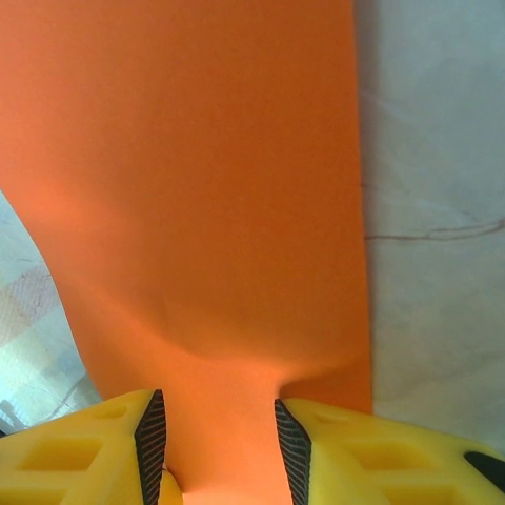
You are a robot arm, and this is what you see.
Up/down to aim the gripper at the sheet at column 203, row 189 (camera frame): up
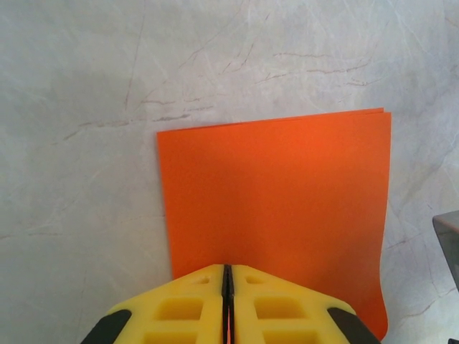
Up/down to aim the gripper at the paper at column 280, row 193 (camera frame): up
